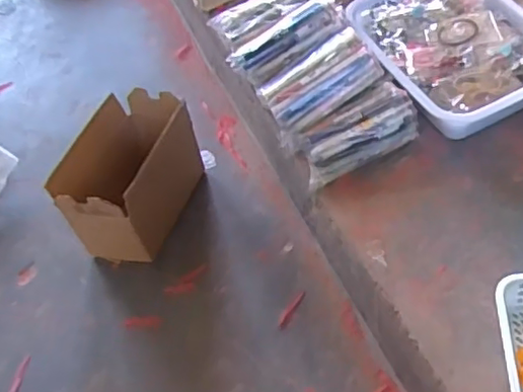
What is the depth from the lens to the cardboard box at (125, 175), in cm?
92.5
